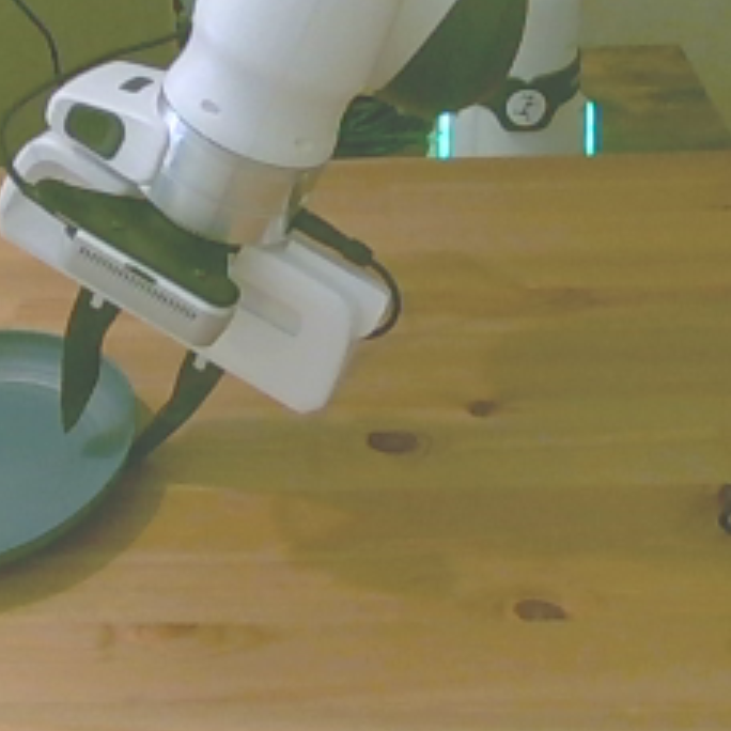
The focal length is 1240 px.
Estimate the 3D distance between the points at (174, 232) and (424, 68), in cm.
15.1
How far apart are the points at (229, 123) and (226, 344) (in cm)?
12.9
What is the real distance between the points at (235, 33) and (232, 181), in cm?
6.9
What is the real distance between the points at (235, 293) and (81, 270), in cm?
8.4
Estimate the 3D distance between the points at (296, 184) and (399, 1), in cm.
9.7
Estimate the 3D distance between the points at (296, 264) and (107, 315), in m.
0.123
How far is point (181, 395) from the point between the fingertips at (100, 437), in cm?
7.2
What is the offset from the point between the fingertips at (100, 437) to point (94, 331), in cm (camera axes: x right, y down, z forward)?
0.4, -6.2, -4.1
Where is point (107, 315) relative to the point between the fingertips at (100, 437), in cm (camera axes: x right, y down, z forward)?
1.1, -7.1, -4.0
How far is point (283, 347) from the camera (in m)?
0.617
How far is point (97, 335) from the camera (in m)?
0.665
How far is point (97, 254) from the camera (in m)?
0.630
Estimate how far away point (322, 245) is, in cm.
60.3
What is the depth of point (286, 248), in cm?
60.7
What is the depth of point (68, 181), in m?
0.622
